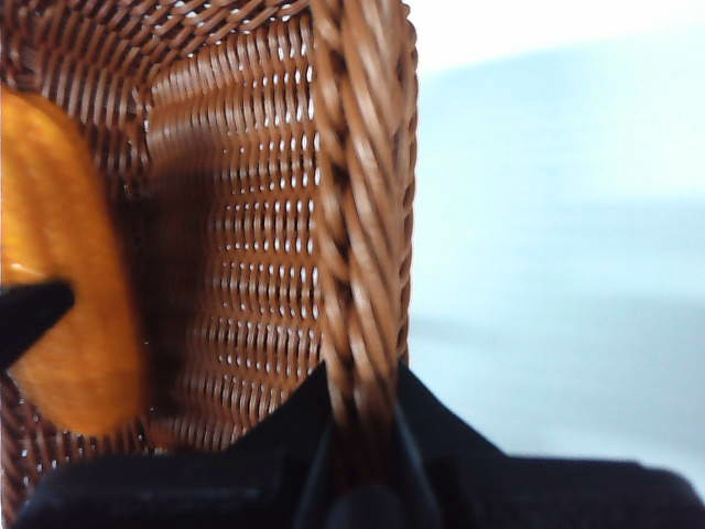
Who's closer to the camera, the spot at pixel x=420, y=30 or the spot at pixel x=327, y=196?
the spot at pixel x=327, y=196
Who's closer to the camera, the spot at pixel x=9, y=496 or the spot at pixel x=326, y=422?
the spot at pixel x=326, y=422
Who's closer to the camera, the spot at pixel x=335, y=485 or the spot at pixel x=144, y=141?
the spot at pixel x=335, y=485
Distance of the spot at pixel x=484, y=453 from camera < 7 inches? (yes/no)
yes
How far is the spot at pixel x=9, y=496 to the spot at pixel x=420, y=30 in inches? Round it.
15 inches
What is the true 3D distance from the spot at pixel x=327, y=196 to the spot at pixel x=144, y=141 in inches? Round it.
7 inches
